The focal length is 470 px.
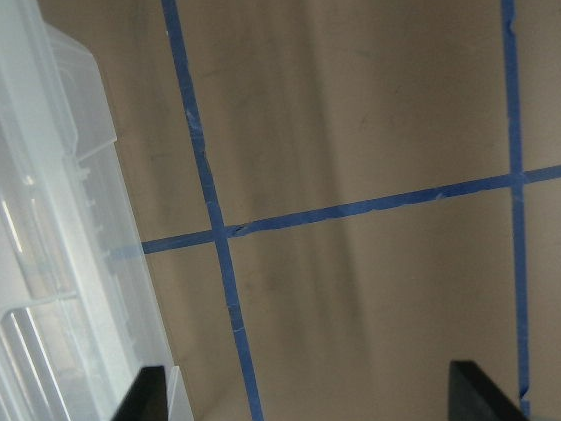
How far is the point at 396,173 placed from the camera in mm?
362

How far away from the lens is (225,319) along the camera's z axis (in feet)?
1.26

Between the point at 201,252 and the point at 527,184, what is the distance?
263mm

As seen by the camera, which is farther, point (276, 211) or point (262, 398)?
point (262, 398)

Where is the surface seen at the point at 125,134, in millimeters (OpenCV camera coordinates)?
(-115, -56, 341)

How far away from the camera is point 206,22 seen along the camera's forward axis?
1.068 feet

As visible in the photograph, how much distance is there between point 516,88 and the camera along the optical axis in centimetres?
35.1

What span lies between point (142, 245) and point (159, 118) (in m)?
0.10

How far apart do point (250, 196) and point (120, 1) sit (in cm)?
16.5

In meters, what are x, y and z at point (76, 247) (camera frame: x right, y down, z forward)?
(-0.090, 0.016, 0.204)

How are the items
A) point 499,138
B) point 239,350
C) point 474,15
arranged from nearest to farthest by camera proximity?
point 474,15, point 499,138, point 239,350

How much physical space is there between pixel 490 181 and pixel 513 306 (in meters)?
0.11

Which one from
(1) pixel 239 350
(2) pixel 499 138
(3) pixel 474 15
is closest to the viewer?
(3) pixel 474 15

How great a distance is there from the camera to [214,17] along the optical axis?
0.33 meters

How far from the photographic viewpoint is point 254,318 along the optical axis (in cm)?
38.4

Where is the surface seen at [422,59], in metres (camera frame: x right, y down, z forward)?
(0.104, -0.110, 0.341)

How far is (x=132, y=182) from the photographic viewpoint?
1.149 feet

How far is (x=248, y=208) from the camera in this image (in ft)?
1.19

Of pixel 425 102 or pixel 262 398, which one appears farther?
pixel 262 398

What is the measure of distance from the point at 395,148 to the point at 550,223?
14.4cm

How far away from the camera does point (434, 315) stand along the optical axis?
394 mm

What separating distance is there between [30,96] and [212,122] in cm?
14.9
